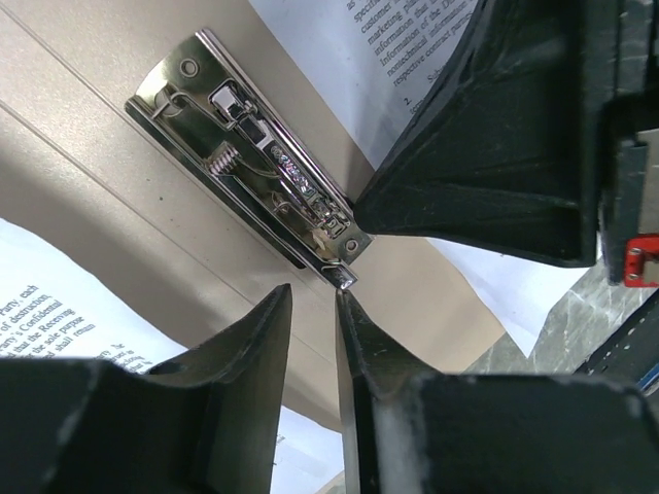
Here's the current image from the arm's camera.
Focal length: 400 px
> What does the small shiny metal clip at pixel (198,103) measure across?
3.4 centimetres
> How far does the camera sit from the small shiny metal clip at pixel (198,103)?
12.7 centimetres
> The length of the small shiny metal clip at pixel (198,103) is what?
9.8 centimetres
> How much distance lies between the small shiny metal clip at pixel (198,103) and the paper sheet at pixel (374,56), point to point?
6.3 centimetres
> i need the depth for the paper sheet at pixel (374,56)
14.0 centimetres
